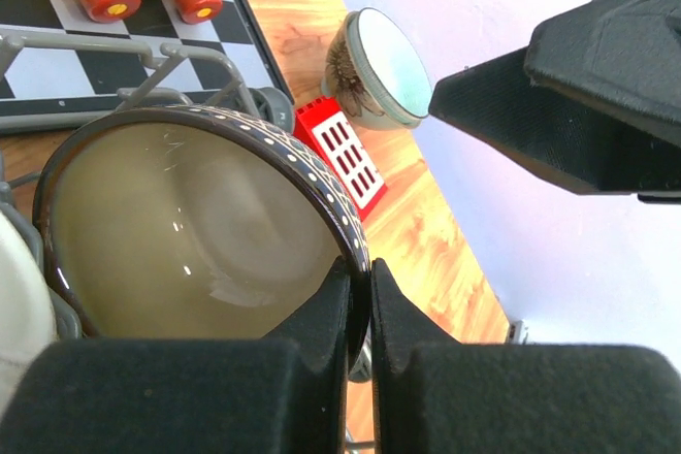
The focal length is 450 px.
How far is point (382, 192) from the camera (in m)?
0.39
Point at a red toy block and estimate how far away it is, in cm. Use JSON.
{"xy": [323, 128], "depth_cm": 35.2}
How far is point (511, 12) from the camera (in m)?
0.53
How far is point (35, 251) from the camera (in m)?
0.14
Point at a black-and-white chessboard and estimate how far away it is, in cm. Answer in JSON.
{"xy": [58, 79], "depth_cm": 20.7}
